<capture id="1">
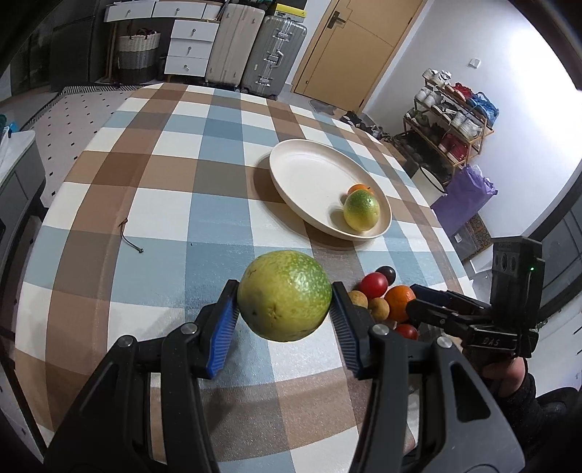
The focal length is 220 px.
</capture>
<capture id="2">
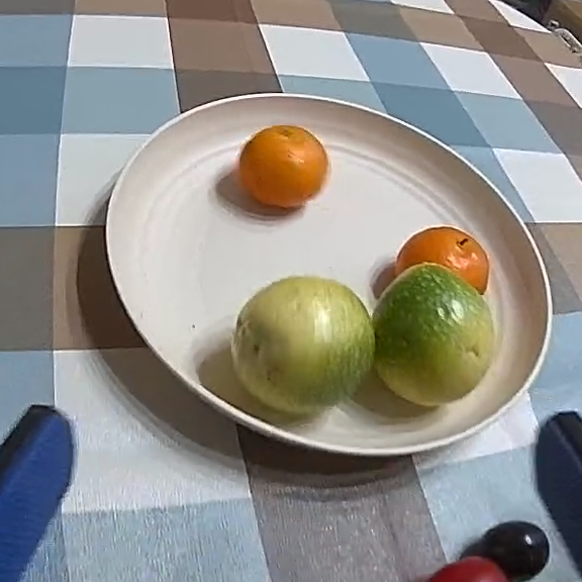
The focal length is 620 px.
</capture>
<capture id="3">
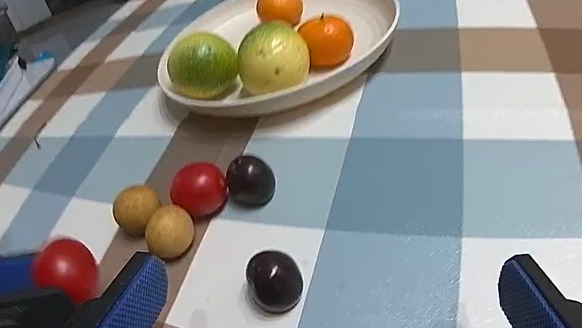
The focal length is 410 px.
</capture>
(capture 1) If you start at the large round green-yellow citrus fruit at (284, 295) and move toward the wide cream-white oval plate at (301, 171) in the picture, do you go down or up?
up
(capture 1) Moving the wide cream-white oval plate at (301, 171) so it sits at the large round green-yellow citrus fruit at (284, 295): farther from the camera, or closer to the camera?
closer
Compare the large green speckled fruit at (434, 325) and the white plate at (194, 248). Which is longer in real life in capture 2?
white plate
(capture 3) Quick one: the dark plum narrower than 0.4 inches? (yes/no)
No.
